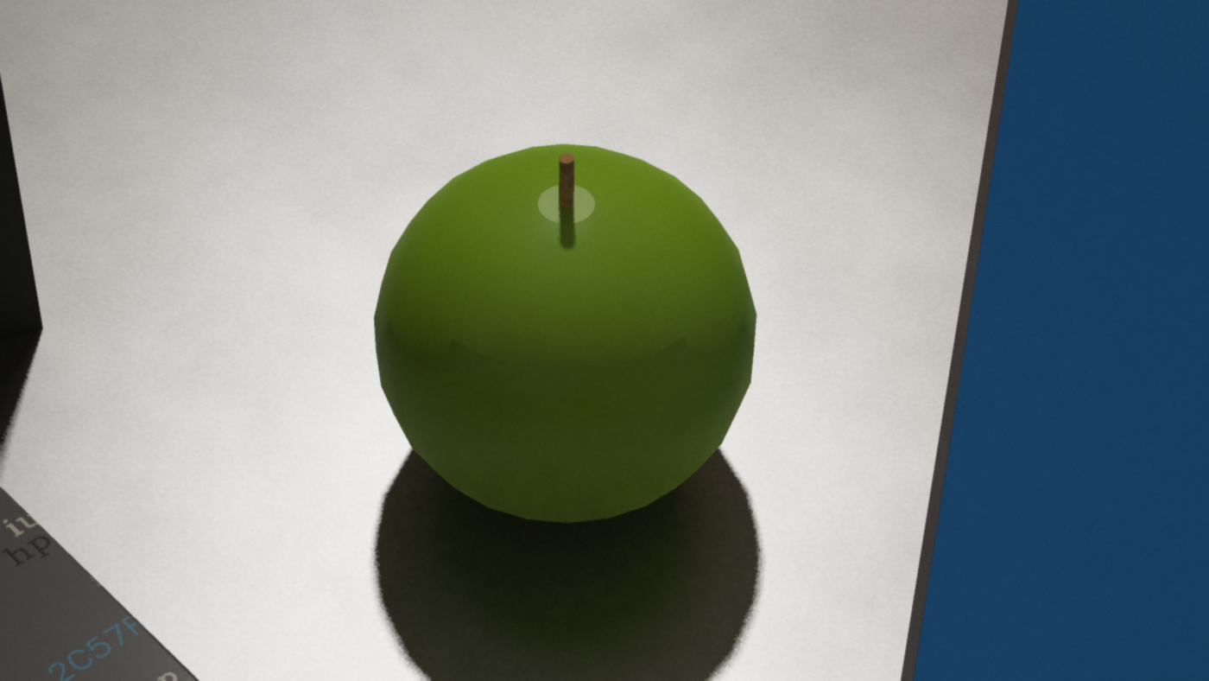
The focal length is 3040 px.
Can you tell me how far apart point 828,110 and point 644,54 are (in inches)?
1.60

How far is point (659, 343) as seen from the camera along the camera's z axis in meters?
0.497

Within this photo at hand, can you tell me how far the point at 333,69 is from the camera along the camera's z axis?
2.032 feet

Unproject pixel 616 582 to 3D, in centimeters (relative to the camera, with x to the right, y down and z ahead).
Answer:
(0.2, 4.2, 52.6)

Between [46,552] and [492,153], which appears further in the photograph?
[492,153]

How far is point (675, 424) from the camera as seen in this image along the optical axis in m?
0.503

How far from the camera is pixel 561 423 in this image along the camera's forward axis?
0.496m

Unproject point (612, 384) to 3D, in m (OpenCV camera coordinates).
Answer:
(0.001, 0.007, 0.495)

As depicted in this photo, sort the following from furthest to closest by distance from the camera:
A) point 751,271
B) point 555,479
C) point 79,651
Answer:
point 751,271, point 555,479, point 79,651

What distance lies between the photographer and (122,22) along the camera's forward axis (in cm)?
62.9

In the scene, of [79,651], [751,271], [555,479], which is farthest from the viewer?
[751,271]

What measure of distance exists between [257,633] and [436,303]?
2.60 inches

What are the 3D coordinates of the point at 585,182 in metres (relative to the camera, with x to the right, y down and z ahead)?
(-0.003, -0.026, 0.508)

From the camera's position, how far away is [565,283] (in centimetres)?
49.5

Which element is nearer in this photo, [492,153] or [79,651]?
[79,651]

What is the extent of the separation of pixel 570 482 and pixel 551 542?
0.031 metres

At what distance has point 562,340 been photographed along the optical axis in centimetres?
49.3

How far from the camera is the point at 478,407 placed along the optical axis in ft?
1.635

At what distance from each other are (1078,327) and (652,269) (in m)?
1.243

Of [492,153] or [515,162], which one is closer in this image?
[515,162]

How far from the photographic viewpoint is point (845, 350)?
1.856 ft

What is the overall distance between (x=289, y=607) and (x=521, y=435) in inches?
2.17
